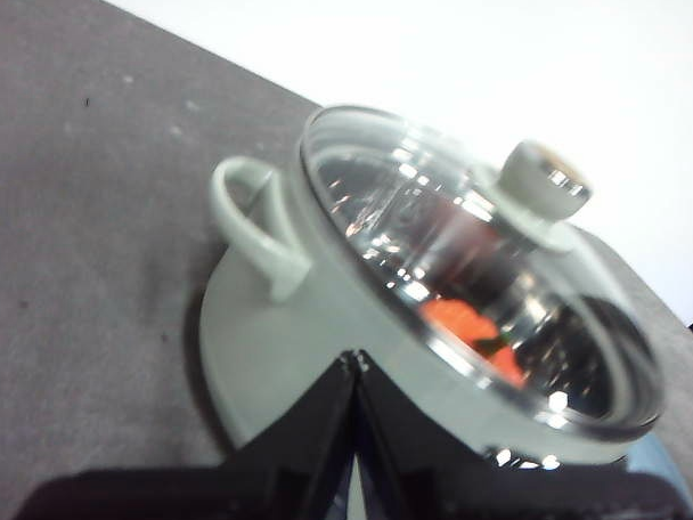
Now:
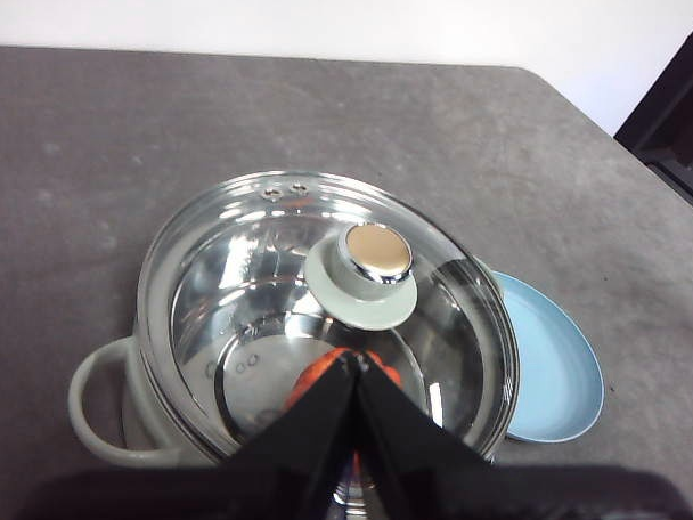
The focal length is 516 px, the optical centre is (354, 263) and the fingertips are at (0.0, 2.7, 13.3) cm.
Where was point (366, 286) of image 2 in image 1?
[545, 188]
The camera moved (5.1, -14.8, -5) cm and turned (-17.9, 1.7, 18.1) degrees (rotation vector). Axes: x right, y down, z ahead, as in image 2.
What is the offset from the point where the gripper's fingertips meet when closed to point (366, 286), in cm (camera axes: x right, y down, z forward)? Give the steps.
In image 1: (545, 188)
Lens distortion: small
With the camera's turn undone = (545, 188) rotated by (17.9, -1.7, -18.1) degrees = (486, -49)
Disparity in y = -49 - 286 = -335 px
Pixels from centre = -49 - 263 = -312 px
Depth = (focal length * move down - pixels from centre * move ahead) / disparity = (516 * (-14.8) - (-312) * (-5)) / (-335) = (-7636.8 - 1560) / (-335) = -9196.8 / (-335) = 27.5 cm
Right of the camera = (x - centre x) * depth / focal length = (366 - 354) * 27.5 / 516 = 0.6 cm
Down from the camera = (y - centre y) * depth / focal length = (286 - 263) * 27.5 / 516 = 1.2 cm
Offset = (right, down, depth) - fingertips = (0.6, 1.2, 27.5) - (0.0, 2.7, 13.3) = (0.6, -1.5, 14.2) cm
Would closing now pinch that exact spot? no
